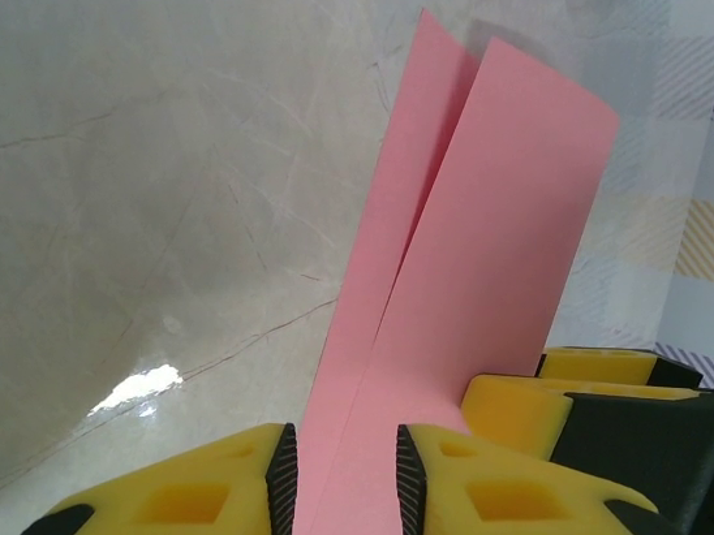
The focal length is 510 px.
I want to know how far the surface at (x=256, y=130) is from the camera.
Approximately 4.2 inches.
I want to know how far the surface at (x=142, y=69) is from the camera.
Approximately 3.3 inches.
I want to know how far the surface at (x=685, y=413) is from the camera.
Approximately 5.0 inches.
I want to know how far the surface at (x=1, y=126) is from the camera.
Approximately 2.8 inches.
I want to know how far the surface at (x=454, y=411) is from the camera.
Approximately 7.0 inches.
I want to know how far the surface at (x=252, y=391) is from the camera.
Approximately 4.9 inches.
